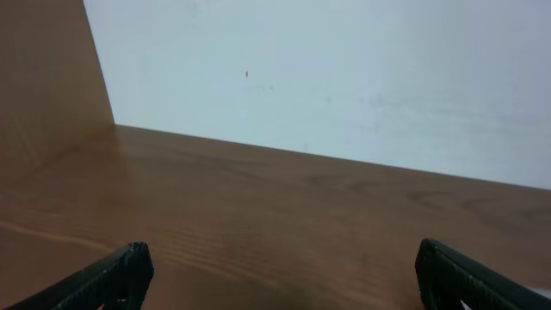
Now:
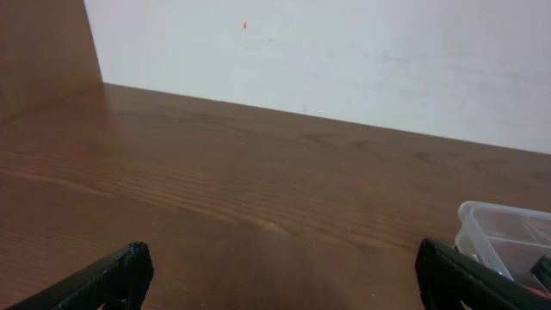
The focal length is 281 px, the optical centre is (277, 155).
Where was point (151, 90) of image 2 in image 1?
[159, 131]
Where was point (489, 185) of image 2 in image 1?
[482, 229]
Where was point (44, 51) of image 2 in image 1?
[62, 104]
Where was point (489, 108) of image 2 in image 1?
[483, 147]
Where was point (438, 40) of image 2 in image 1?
[431, 86]
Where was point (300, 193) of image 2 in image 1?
[300, 245]
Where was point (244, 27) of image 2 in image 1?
[246, 75]
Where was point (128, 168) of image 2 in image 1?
[141, 223]
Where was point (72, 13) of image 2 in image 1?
[87, 66]
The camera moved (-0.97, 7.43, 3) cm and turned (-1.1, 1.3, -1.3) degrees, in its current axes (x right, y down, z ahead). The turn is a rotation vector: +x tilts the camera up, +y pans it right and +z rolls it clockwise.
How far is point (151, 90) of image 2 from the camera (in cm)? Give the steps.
Same point in image 1: (159, 131)
Lens distortion: small
Corrected for the turn = (159, 131) rotated by (1.1, -1.3, 1.3) degrees = (152, 123)
Shift in y = 123 - 90 = 33 px
Pixels from centre = 123 - 155 = -32 px
Depth = (focal length * move down - pixels from centre * move ahead) / shift = (281 * 7.43 - (-32) * 3) / 33 = (2087.83 - (-96)) / 33 = 2183.83 / 33 = 66.2 cm
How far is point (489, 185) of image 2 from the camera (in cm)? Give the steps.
Same point in image 1: (482, 229)
Lens distortion: small
Corrected for the turn = (482, 229) rotated by (1.1, -1.3, 1.3) degrees = (470, 227)
Shift in y = 227 - 185 = 42 px
Pixels from centre = 227 - 155 = 72 px
Depth = (focal length * move down - pixels from centre * move ahead) / shift = (281 * 7.43 - 72 * 3) / 42 = (2087.83 - 216) / 42 = 1871.83 / 42 = 44.6 cm
